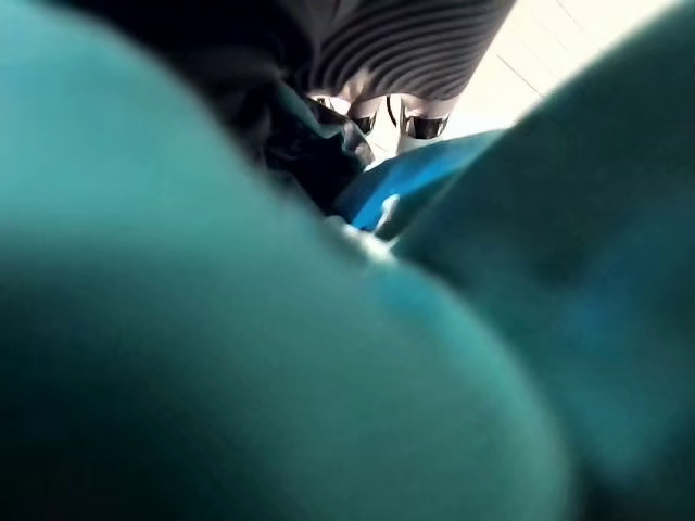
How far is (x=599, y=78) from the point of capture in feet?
0.202

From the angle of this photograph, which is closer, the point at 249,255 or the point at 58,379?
the point at 249,255

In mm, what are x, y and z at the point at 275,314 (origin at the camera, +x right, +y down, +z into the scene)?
(-7, 4, 40)

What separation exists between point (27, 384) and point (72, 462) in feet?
0.055

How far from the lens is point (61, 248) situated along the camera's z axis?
0.064 m

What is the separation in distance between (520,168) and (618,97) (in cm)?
1.9

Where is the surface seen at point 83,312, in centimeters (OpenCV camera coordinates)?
(-4.6, 0.6, 6.3)

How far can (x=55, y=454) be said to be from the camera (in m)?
0.061

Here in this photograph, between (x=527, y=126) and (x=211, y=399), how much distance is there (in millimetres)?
81

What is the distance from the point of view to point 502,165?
2.83 inches

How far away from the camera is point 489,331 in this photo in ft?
0.200

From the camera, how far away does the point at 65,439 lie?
63 mm

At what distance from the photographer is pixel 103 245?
0.065 m

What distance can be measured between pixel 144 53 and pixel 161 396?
0.216ft

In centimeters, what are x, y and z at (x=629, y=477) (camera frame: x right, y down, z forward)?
(3.4, 2.3, 3.8)

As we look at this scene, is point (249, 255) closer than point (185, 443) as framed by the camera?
Yes

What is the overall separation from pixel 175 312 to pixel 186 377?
0.042ft

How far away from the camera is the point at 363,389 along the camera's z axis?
0.153 feet

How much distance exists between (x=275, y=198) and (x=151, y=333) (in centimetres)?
3.5

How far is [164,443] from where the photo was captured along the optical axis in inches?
2.45

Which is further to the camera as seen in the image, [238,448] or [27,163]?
[238,448]
